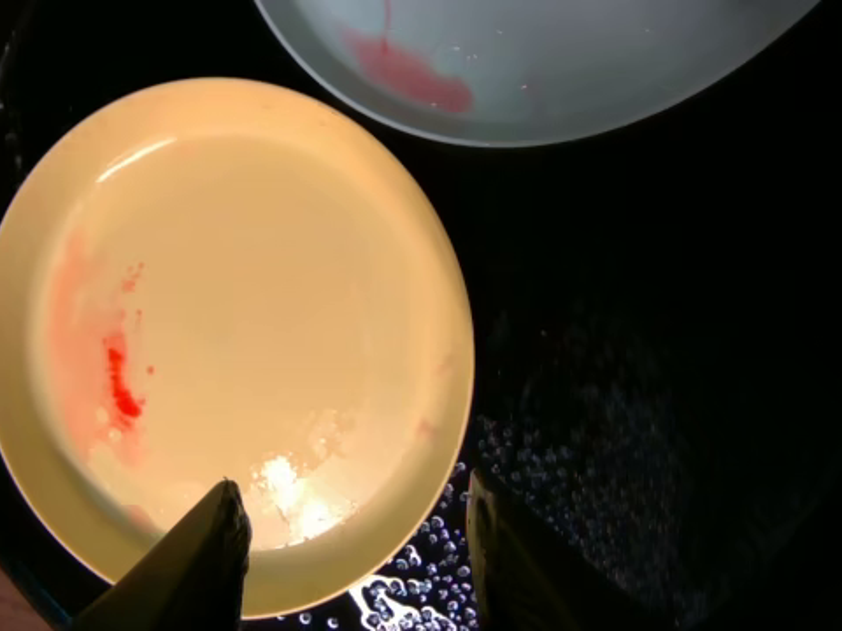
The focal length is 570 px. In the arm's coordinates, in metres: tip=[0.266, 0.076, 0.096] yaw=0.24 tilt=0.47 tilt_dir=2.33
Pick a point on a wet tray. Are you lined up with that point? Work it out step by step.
Wet tray: at (662, 351)
Going straight down, the gripper lands at: (413, 413)
Error right in the image ≈ 0.075 m
Error up in the image ≈ 0.022 m
Image right, in the arm's axes = (cos(yaw), sin(yaw)) = (cos(0.24), sin(0.24)) = (0.971, 0.238)
Image up, in the arm's axes = (-sin(yaw), cos(yaw)) = (-0.238, 0.971)
Move = error right * image right + error up * image up = 0.075 * (0.971, 0.238) + 0.022 * (-0.238, 0.971) = (0.068, 0.039) m
Goal = tip + move = (0.266, 0.076) + (0.068, 0.039) = (0.334, 0.115) m
Distance to move = sqrt(0.068^2 + 0.039^2) = 0.078 m
Lined up (within 0.02 m)? 0.078 >= 0.02, so no
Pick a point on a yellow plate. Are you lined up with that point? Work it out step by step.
Yellow plate: at (239, 300)
Going straight down, the gripper lands at: (413, 413)
Error right in the image ≈ -0.064 m
Error up in the image ≈ 0.036 m
Image right, in the arm's axes = (cos(yaw), sin(yaw)) = (cos(0.24), sin(0.24)) = (0.971, 0.238)
Image up, in the arm's axes = (-sin(yaw), cos(yaw)) = (-0.238, 0.971)
Move = error right * image right + error up * image up = -0.064 * (0.971, 0.238) + 0.036 * (-0.238, 0.971) = (-0.071, 0.020) m
Goal = tip + move = (0.266, 0.076) + (-0.071, 0.020) = (0.195, 0.096) m
Distance to move = sqrt((-0.071)^2 + 0.020^2) = 0.074 m
Lined up (within 0.02 m)? 0.074 >= 0.02, so no
